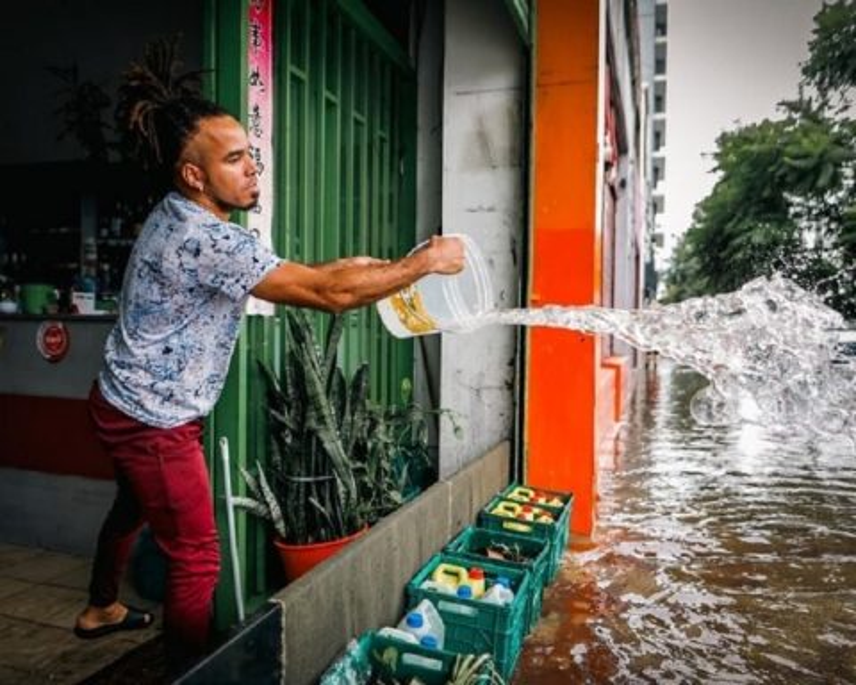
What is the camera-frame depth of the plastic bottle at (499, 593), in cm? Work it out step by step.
Edge pixels: (481, 597), (513, 597)
Physical size across the view ≈ 13.9 cm
Size in pixels = 513 − 481 = 32 px
Focal length ≈ 640 px
Depth = focal length × physical size / size in pixels = 640 × 13.9 / 32 = 278.0 cm
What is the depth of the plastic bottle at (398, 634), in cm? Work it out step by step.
Edge pixels: (378, 630), (419, 640)
Physical size across the view ≈ 15.8 cm
Size in pixels = √((419 − 378)² + (640 − 630)²) = 42 px
Depth = focal length × physical size / size in pixels = 640 × 15.8 / 42 = 240.8 cm
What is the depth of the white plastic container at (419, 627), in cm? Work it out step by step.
Edge pixels: (403, 616), (443, 647)
Physical size across the view ≈ 20.8 cm
Size in pixels = √((443 − 403)² + (647 − 616)²) = 51 px
Depth = focal length × physical size / size in pixels = 640 × 20.8 / 51 = 261.0 cm
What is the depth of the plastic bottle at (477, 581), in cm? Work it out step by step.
Edge pixels: (476, 567), (476, 598)
Physical size across the view ≈ 14.3 cm
Size in pixels = 598 − 567 = 31 px
Depth = focal length × physical size / size in pixels = 640 × 14.3 / 31 = 295.2 cm
